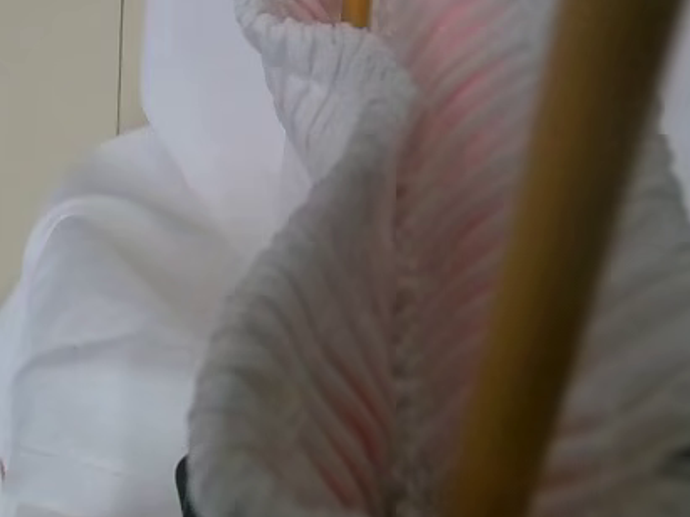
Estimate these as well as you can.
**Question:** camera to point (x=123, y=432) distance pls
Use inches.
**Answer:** Roughly 6.3 inches

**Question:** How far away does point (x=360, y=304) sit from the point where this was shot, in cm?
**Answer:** Roughly 8.2 centimetres

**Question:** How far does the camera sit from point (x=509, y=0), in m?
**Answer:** Roughly 0.114 metres

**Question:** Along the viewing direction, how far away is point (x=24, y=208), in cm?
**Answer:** Roughly 26.7 centimetres

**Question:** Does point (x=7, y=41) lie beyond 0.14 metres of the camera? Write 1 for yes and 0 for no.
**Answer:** 1

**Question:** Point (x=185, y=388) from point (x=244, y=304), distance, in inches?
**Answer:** Roughly 3.6 inches

